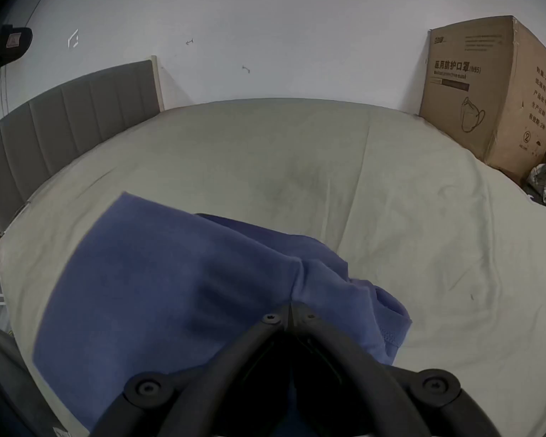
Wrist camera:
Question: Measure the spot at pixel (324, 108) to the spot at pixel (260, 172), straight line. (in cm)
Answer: 54.0 centimetres

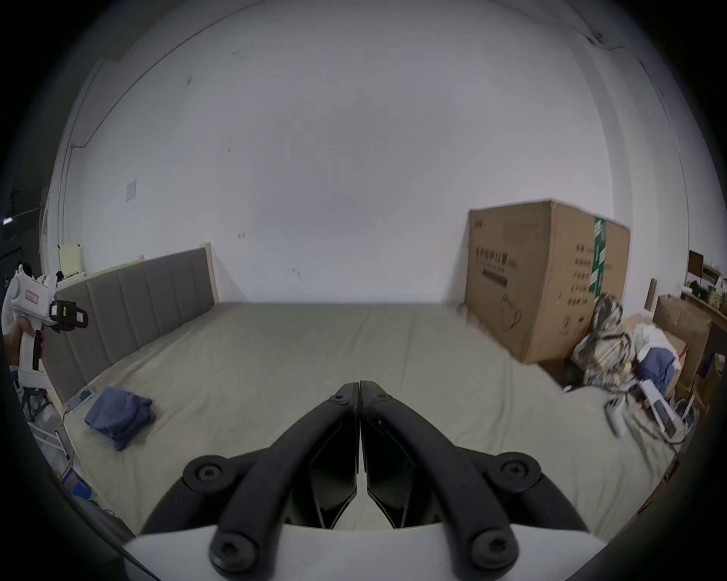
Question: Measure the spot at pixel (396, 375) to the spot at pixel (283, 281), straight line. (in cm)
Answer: 86.2 centimetres

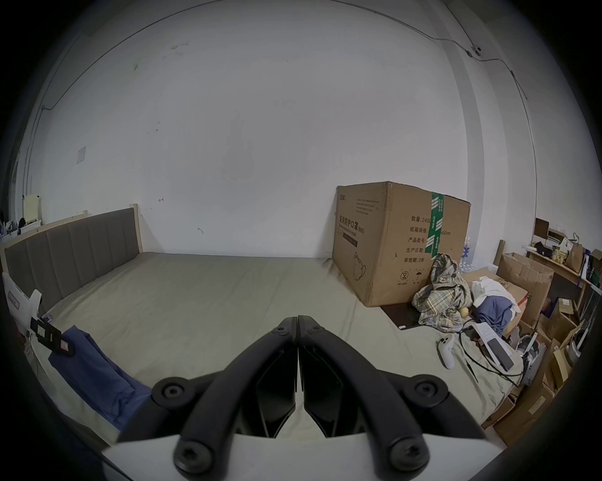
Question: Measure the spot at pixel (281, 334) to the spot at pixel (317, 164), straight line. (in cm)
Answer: 114.6 centimetres

